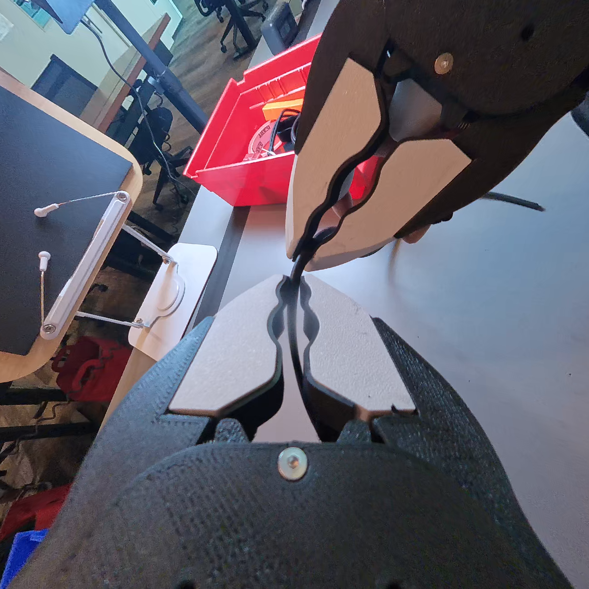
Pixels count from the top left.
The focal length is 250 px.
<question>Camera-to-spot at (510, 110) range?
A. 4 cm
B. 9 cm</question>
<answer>B</answer>
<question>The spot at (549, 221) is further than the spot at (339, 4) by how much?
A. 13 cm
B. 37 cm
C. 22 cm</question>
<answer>A</answer>
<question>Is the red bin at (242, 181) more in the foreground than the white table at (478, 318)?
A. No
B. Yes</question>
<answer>A</answer>
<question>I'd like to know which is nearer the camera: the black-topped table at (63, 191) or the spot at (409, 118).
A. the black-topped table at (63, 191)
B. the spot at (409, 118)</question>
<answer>B</answer>
